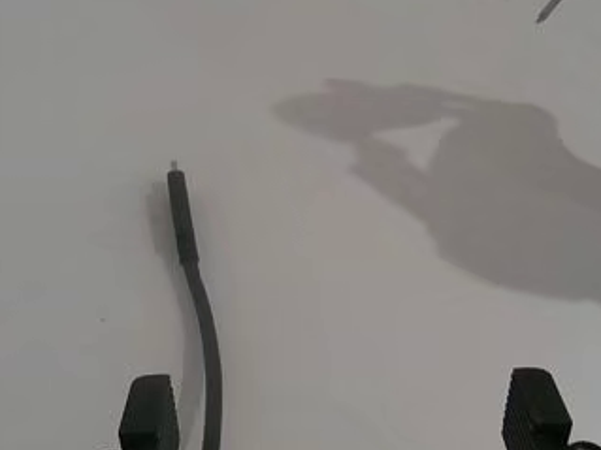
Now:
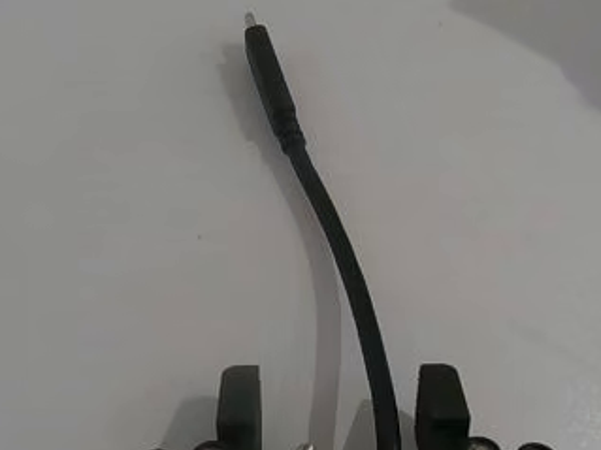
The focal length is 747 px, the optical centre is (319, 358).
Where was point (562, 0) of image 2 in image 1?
[435, 180]
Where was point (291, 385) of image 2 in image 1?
hidden
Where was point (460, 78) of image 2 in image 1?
[343, 226]
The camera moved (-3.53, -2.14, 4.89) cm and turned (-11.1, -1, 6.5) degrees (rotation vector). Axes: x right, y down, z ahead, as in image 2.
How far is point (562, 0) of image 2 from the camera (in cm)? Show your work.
In image 1: (435, 180)
Lens distortion: small
With the camera's turn undone = (435, 180) rotated by (11.1, 1, -6.5) degrees = (426, 3)
Disparity in x = 426 − 562 = -136 px
Pixels from centre = 426 − 319 = 107 px
Depth = (focal length × move right − pixels from centre × move ahead) ÷ disparity = (747 × (-3.53) − 107 × 4.89) ÷ (-136) = (-2636.91 − 523.23) ÷ (-136) = -3160.14 ÷ (-136) = 23.2 cm
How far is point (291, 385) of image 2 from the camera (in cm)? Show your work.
In image 1: hidden, so can't triangulate
Depth ≈ 17.0 cm
